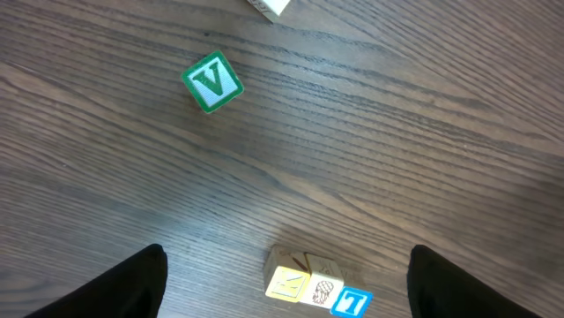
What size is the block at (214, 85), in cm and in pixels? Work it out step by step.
Real size: about 2.8 cm
Edges: (199, 62), (226, 102)
Size in pixels = sqrt((226 - 199)^2 + (102 - 62)^2) = 48 px
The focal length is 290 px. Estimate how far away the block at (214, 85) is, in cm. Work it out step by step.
Distance = focal length * real size / size in pixels = 290 * 2.8 / 48 = 16.9 cm
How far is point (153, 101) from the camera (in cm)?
20.7
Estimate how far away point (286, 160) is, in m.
0.232
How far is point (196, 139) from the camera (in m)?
0.219
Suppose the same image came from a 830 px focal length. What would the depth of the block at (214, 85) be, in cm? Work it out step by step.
Distance = focal length * real size / size in pixels = 830 * 2.8 / 48 = 48.4 cm
